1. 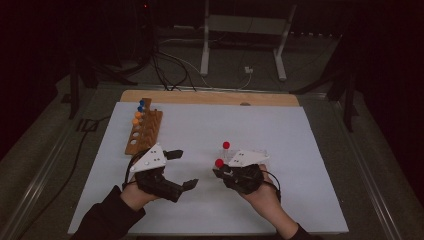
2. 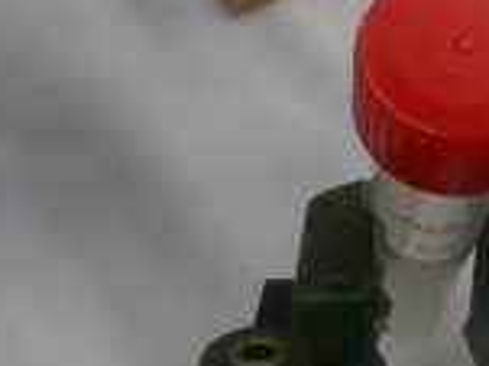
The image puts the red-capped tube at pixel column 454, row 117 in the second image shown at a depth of 5 centimeters.
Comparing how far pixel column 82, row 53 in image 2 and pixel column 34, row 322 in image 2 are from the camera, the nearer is pixel column 34, row 322 in image 2.
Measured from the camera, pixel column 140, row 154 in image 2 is 30 centimeters away.
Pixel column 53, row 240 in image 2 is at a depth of 28 centimeters.
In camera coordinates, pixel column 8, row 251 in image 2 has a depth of 28 centimeters.
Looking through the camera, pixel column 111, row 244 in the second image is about 27 centimeters away.
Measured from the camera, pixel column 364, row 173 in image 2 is 28 centimeters away.
